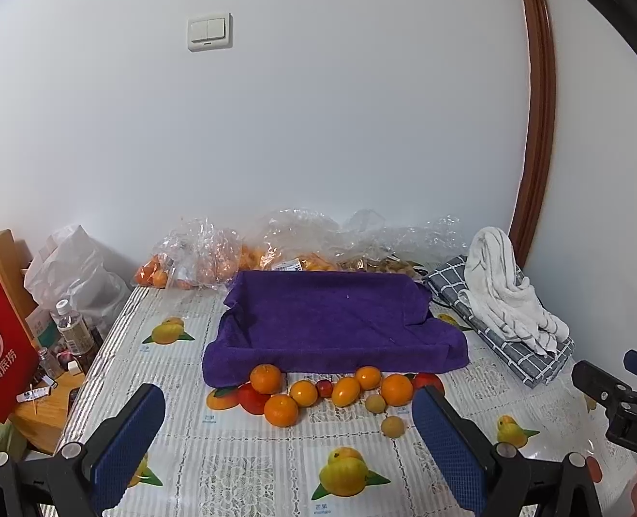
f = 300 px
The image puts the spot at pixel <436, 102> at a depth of 0.57 m.
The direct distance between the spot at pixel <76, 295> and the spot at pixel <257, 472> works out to 0.52 m.
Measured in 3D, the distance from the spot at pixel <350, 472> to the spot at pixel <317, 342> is 0.21 m.
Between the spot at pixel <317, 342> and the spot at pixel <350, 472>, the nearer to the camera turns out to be the spot at pixel <350, 472>.
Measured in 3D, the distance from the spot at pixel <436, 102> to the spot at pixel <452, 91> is 0.06 m.
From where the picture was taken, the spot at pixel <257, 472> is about 0.25 m away.
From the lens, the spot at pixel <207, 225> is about 0.55 m away.
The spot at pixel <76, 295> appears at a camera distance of 0.47 m.
